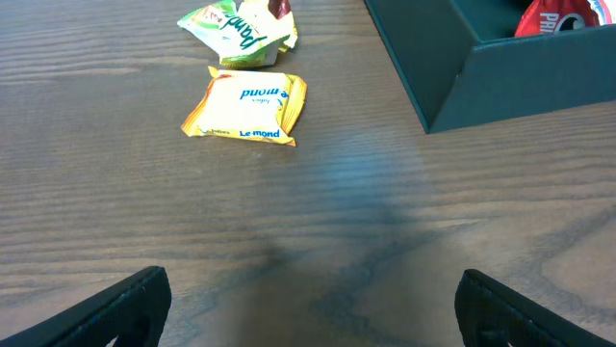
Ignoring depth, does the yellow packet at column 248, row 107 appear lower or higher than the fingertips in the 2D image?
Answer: higher
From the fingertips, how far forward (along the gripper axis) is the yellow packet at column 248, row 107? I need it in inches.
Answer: about 5.7 in
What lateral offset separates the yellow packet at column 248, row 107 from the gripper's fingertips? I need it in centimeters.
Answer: left: 4.2 cm
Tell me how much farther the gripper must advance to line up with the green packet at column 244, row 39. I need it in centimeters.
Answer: about 18.6 cm
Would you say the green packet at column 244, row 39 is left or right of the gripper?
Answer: left
